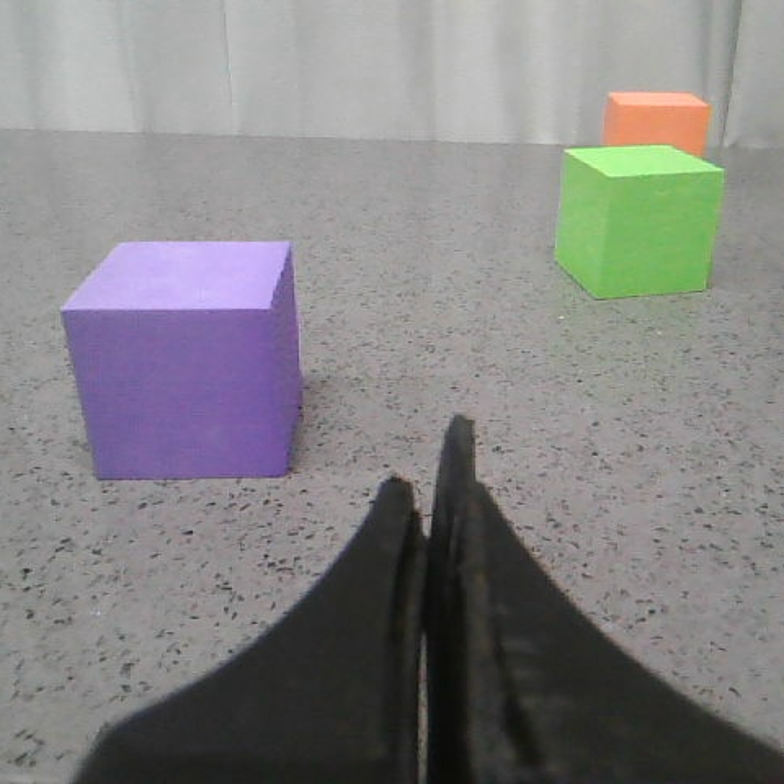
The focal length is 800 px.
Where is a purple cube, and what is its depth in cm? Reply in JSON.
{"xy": [182, 327], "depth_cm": 23.4}
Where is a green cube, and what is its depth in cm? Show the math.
Position in the image: (639, 216)
Edges: (559, 222), (717, 222)
Span in the image = 717 - 559 = 158 px
Real span: about 8.0 cm
Distance from the camera = focal length * real span / span in the image = 800 * 8.0 / 158 = 40.5 cm
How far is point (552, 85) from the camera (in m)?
0.711
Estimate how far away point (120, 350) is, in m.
0.236
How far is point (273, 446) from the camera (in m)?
0.254
